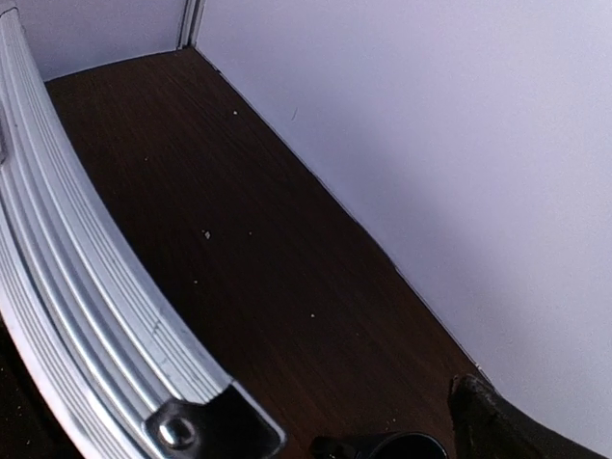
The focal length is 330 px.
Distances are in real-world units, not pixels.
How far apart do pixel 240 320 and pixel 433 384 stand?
0.233 metres

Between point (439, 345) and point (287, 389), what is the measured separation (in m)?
0.203

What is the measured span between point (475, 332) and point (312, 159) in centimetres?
31.4

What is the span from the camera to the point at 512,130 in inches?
9.78

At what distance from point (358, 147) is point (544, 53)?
0.237m

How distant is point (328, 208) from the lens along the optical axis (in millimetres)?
420

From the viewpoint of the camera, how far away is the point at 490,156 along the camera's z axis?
27.4cm

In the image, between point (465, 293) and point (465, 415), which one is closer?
point (465, 415)

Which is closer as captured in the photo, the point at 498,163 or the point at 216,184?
the point at 498,163

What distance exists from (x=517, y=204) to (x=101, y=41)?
65.0 cm

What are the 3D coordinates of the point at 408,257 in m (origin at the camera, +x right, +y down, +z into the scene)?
(0.127, 0.036, 0.394)

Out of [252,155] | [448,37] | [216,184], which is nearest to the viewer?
[448,37]

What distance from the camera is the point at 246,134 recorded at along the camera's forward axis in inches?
17.32

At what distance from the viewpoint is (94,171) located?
321 mm

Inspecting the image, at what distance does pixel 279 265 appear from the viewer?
34.8cm

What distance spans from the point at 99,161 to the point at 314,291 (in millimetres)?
294

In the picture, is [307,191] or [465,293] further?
[307,191]

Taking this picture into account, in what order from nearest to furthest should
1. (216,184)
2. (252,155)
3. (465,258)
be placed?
(465,258) → (216,184) → (252,155)

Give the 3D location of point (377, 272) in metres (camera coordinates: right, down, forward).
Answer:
(0.087, 0.053, 0.393)

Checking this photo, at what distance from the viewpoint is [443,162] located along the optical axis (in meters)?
0.312

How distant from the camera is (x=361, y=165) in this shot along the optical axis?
38.9cm

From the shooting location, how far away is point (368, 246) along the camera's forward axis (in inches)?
16.15

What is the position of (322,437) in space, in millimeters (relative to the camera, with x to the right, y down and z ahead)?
(11, 153, 208)
